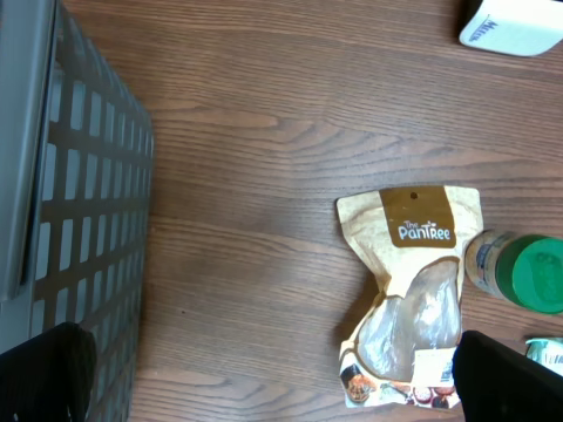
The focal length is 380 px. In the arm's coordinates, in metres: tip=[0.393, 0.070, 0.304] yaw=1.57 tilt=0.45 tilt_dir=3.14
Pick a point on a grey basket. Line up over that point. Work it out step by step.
Grey basket: at (24, 135)
Going straight down, the gripper lands at: (269, 241)
Error right in the picture ~ -0.085 m
Error up in the picture ~ 0.059 m
Picture right, in the arm's axes = (cos(yaw), sin(yaw)) = (cos(1.57), sin(1.57)) = (0.001, 1.000)
Picture up, in the arm's axes = (-sin(yaw), cos(yaw)) = (-1.000, 0.001)
Move = error right * picture right + error up * picture up = -0.085 * (0.001, 1.000) + 0.059 * (-1.000, 0.001) = (-0.059, -0.085) m
Target = tip + move = (0.393, 0.070) + (-0.059, -0.085) = (0.334, -0.015) m
Length of the move = sqrt((-0.059)**2 + (-0.085)**2) = 0.103 m
Lined up before moving (within 0.02 m)? 0.103 >= 0.02, so no
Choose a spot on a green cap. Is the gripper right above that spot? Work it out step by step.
Green cap: at (542, 264)
Going straight down, the gripper lands at: (269, 241)
Error right in the picture ~ 0.232 m
Error up in the picture ~ -0.011 m
Picture right, in the arm's axes = (cos(yaw), sin(yaw)) = (cos(1.57), sin(1.57)) = (0.001, 1.000)
Picture up, in the arm's axes = (-sin(yaw), cos(yaw)) = (-1.000, 0.001)
Move = error right * picture right + error up * picture up = 0.232 * (0.001, 1.000) + (-0.011) * (-1.000, 0.001) = (0.011, 0.232) m
Target = tip + move = (0.393, 0.070) + (0.011, 0.232) = (0.404, 0.302) m
Length of the move = sqrt(0.011**2 + 0.232**2) = 0.232 m
Lined up (within 0.02 m)? 0.232 >= 0.02, so no
